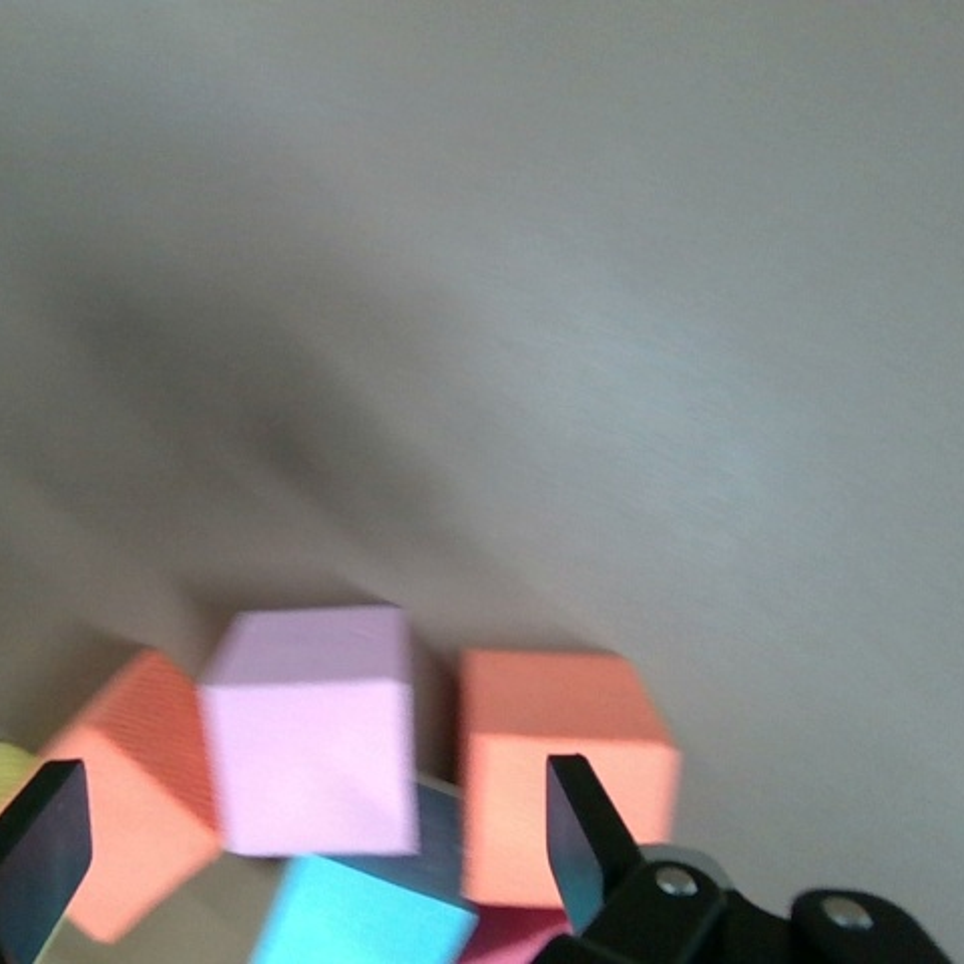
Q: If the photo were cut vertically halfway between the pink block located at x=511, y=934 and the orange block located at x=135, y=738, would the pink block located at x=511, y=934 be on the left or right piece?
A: right
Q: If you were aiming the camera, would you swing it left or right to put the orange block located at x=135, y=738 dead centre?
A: left
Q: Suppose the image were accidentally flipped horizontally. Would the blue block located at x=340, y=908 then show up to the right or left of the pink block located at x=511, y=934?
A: right
